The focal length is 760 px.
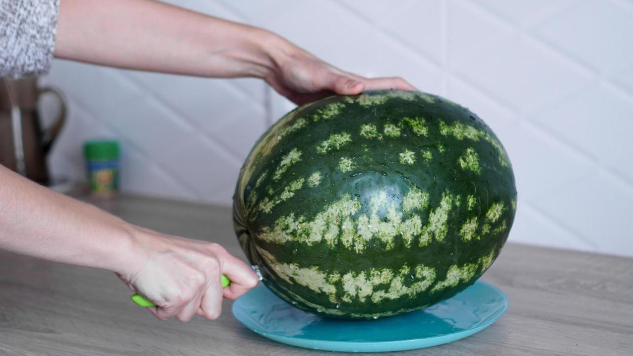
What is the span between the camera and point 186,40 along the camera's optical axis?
3.84 feet

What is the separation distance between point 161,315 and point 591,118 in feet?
2.73

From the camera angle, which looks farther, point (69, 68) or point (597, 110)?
point (69, 68)

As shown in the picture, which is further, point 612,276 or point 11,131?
point 11,131

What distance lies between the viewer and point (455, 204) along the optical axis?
0.86 metres

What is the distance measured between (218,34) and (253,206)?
0.38 metres

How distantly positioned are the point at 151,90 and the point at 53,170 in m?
0.44

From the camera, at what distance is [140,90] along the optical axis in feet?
6.12

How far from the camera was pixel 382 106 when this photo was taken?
0.92 m

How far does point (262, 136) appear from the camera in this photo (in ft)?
3.22

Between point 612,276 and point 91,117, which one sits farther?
point 91,117

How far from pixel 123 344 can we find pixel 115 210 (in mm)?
821

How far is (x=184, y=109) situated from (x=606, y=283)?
1.05 m

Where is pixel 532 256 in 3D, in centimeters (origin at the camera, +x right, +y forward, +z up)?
(38, 133, -14)

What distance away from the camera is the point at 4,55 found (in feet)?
3.62

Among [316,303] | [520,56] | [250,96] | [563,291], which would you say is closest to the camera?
[316,303]

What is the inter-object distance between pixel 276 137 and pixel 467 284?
0.30 meters

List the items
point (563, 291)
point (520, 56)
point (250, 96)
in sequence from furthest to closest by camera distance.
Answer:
point (250, 96) > point (520, 56) > point (563, 291)

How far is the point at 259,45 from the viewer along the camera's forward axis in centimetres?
117

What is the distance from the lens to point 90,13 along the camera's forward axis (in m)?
1.12

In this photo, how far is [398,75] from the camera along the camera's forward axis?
1.50 metres

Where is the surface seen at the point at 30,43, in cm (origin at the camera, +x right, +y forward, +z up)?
(-41, 110, 19)

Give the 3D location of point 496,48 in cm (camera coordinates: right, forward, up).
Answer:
(32, 138, 23)
